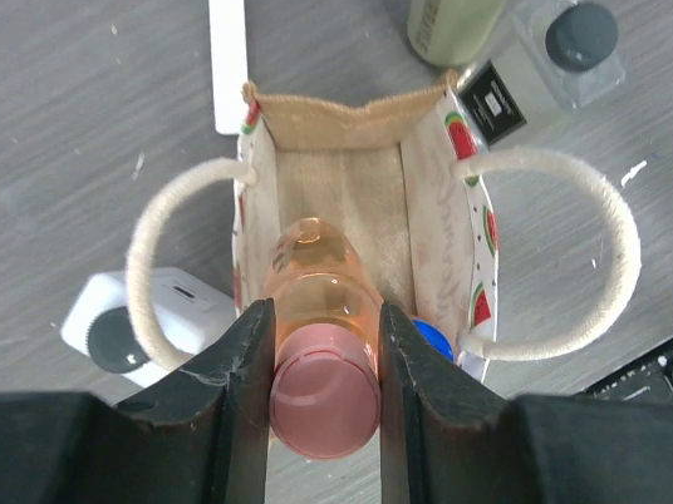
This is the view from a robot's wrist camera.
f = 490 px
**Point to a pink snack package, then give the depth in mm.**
I can't tell, because I don't see any pink snack package.

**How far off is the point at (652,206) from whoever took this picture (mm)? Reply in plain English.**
Roughly 454 mm.

